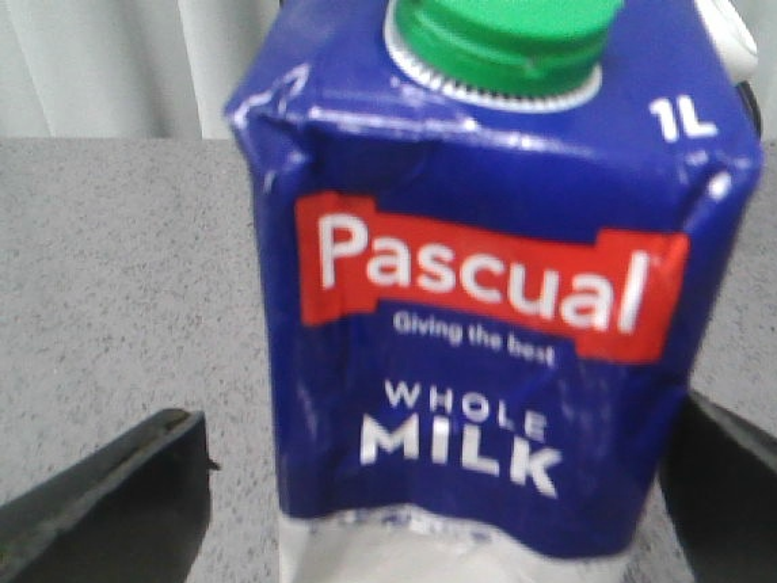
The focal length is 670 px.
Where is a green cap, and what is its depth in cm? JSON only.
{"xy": [501, 33], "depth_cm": 8.4}
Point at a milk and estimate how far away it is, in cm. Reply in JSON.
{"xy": [495, 340], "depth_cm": 10.3}
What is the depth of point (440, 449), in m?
0.117
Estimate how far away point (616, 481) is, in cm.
11.3
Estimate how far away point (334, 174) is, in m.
0.090
